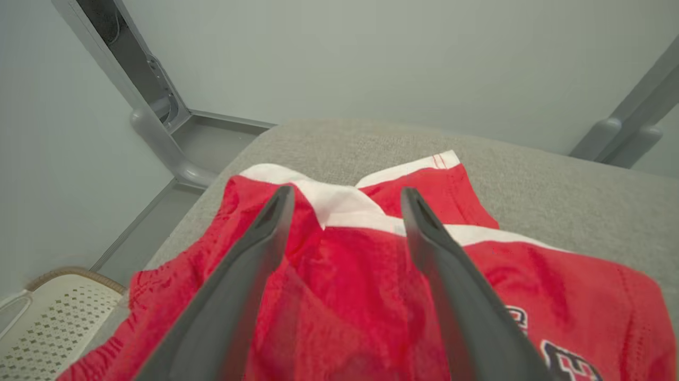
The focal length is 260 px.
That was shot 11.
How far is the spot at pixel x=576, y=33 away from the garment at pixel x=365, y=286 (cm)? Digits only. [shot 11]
46.5
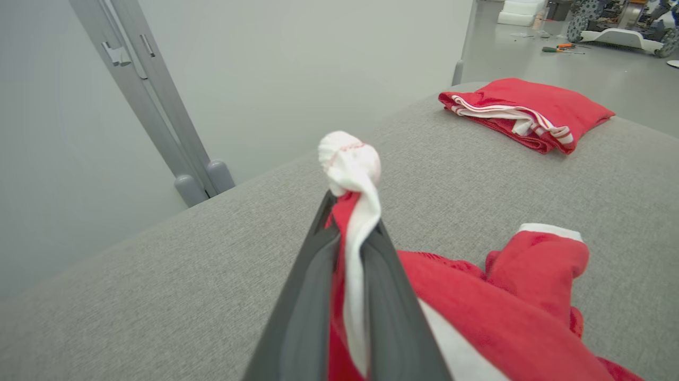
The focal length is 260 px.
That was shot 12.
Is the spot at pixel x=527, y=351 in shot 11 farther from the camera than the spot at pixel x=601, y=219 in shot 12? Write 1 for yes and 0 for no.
0
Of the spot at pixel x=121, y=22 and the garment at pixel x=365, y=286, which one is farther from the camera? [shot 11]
spot at pixel x=121, y=22
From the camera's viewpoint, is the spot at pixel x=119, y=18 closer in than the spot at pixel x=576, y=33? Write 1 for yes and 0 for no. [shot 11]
0
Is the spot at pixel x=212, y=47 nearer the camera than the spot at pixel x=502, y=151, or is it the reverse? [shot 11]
spot at pixel x=502, y=151
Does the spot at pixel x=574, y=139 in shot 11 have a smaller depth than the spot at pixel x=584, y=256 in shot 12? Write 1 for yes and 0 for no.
0
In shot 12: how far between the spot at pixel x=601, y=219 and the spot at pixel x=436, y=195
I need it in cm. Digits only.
15.1
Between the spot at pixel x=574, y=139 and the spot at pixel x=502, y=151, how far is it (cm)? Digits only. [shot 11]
38.1
